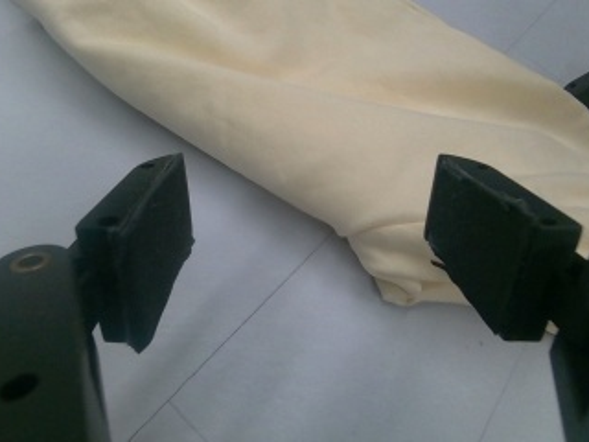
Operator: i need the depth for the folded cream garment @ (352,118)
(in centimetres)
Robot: That's 18 cm.
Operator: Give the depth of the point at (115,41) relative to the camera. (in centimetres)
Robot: The depth is 17 cm.
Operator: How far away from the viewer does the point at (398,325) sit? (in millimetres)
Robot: Maybe 165 mm.
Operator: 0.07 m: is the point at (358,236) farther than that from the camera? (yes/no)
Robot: yes
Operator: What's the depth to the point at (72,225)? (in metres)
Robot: I'd say 0.15 m.
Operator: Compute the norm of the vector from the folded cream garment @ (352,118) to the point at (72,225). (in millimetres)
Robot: That's roughly 126 mm.
